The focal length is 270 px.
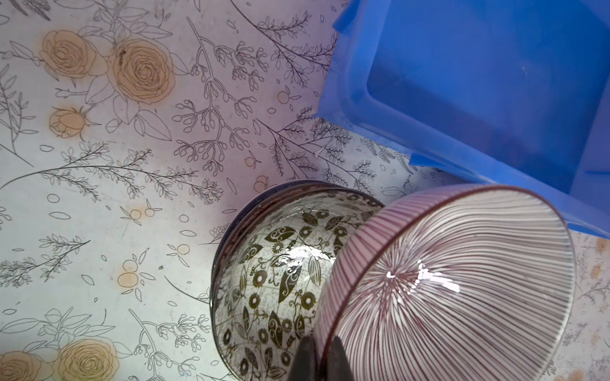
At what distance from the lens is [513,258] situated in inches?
4.53

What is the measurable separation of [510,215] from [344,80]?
9.1 centimetres

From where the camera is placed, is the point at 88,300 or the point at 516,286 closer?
the point at 516,286

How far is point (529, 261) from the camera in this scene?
11.1cm

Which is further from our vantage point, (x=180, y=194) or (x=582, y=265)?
(x=582, y=265)

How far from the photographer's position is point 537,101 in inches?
11.05

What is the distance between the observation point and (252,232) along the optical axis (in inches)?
6.27

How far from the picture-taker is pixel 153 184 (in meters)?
0.20

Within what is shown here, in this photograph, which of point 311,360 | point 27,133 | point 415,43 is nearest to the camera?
point 311,360

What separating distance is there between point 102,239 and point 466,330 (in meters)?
0.24

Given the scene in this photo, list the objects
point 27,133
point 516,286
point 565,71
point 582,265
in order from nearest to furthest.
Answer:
point 516,286, point 27,133, point 565,71, point 582,265

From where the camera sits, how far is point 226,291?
15.1cm

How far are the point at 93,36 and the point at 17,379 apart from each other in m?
0.23

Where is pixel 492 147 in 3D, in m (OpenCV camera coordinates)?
(0.197, -0.041, 0.272)

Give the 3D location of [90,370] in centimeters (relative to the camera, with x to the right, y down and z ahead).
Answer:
(-15.9, 12.6, 20.7)

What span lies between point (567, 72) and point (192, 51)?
385 millimetres

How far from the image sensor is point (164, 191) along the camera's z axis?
0.20 m

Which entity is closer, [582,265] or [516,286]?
[516,286]

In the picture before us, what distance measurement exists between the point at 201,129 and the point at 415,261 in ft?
0.56

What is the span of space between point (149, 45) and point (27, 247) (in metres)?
0.15

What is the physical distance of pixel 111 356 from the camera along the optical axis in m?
0.21

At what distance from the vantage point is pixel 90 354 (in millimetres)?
206

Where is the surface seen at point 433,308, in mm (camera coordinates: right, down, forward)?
(69, 59, 139)
